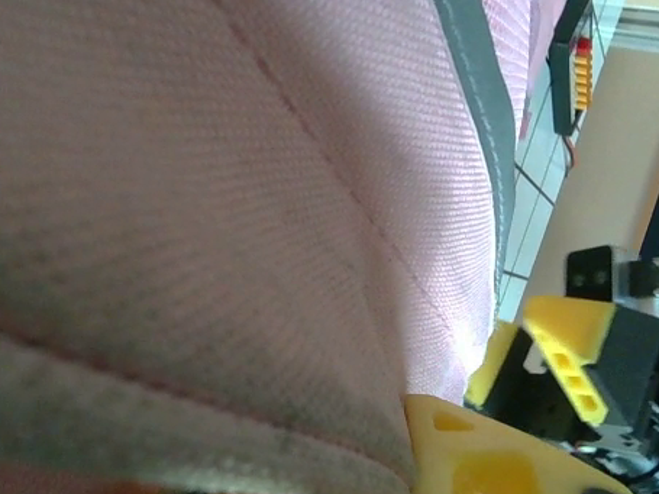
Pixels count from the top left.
Who's closer to the camera, the spot at pixel 488,310 or the spot at pixel 623,394? Reply in plain English.
Measured from the camera, the closer of the spot at pixel 488,310 and the spot at pixel 623,394 is the spot at pixel 488,310.
How far off is the spot at pixel 414,419 from whoever took this picture? Reply in plain English.
In this image, the depth of the spot at pixel 414,419 is roughly 82 millimeters.
Tell me which of the spot at pixel 449,487 and the spot at pixel 580,9 is more distant from the lens. Reply in plain English.
Between the spot at pixel 449,487 and the spot at pixel 580,9, the object deeper in the scene is the spot at pixel 580,9.
What distance is there between the spot at pixel 623,394 and the spot at pixel 488,310? Reply in plain English.
Measured point to point, the spot at pixel 623,394 and the spot at pixel 488,310 are 150 millimeters apart.
How far is the spot at pixel 584,335 to the spot at pixel 427,433? Reply in plain English.
Taking depth into account, the spot at pixel 584,335 and the spot at pixel 427,433 are 207 millimeters apart.
